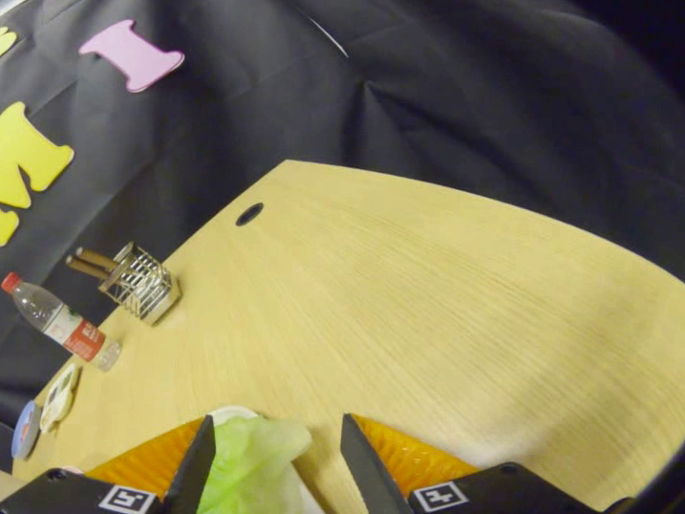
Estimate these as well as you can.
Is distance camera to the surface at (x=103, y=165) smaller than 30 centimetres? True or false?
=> False.
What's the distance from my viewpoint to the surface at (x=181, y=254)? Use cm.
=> ~50.4 centimetres.
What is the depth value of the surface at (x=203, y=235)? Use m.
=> ~0.511 metres.
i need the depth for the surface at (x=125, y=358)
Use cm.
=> ~33.6 centimetres.
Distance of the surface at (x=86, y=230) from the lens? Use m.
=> ~0.556 metres.
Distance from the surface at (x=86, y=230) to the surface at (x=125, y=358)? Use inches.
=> ~18.0 inches.
